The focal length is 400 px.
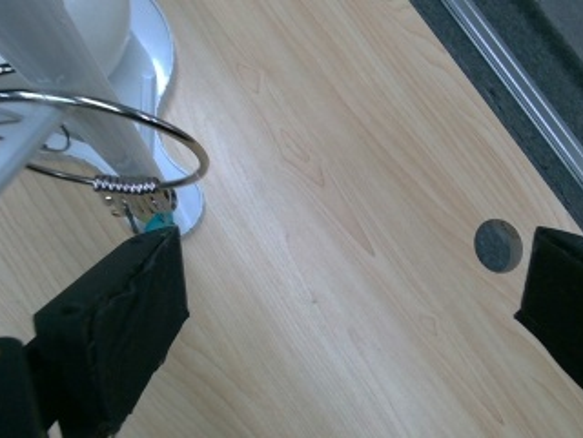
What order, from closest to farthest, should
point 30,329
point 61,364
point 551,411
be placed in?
point 61,364 → point 30,329 → point 551,411

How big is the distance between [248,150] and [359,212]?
106 millimetres

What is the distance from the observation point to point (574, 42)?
3.735 feet

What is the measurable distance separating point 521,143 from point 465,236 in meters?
0.899

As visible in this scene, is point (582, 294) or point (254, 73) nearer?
point (582, 294)

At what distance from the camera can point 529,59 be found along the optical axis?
110.1 cm

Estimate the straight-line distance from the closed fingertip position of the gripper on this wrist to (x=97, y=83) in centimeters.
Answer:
9.0

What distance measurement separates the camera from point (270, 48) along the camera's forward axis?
350 mm

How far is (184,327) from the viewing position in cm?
29.7

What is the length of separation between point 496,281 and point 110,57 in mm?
347

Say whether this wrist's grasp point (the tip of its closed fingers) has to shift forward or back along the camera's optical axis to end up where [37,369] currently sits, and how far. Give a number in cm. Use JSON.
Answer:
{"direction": "back", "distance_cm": 4.9}

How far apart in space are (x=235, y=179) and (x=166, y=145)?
0.197 ft

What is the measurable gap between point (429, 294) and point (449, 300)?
0.019 meters

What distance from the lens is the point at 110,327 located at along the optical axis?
6.5 cm

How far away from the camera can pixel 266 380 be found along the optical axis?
0.298 meters

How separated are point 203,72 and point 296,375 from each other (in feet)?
0.839

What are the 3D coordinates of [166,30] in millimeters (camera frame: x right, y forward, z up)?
(-102, 332, 155)

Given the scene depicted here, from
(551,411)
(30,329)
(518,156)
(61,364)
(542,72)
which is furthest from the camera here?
(542,72)

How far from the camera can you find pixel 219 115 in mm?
332

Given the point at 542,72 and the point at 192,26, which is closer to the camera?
the point at 192,26

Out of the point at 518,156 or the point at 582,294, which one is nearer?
the point at 582,294

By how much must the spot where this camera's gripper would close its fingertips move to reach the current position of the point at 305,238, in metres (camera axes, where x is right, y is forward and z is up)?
(-0.005, 0.210, -0.009)

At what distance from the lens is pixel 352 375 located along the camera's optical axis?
307mm

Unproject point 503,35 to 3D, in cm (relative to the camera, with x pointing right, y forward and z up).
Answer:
(62.0, 110.6, 53.5)

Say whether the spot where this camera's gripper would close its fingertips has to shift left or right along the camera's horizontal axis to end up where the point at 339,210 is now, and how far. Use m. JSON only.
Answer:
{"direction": "right", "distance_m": 0.024}

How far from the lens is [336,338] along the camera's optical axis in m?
0.310

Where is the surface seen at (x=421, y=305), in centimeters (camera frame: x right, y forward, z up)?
(11.0, 32.5, -7.3)
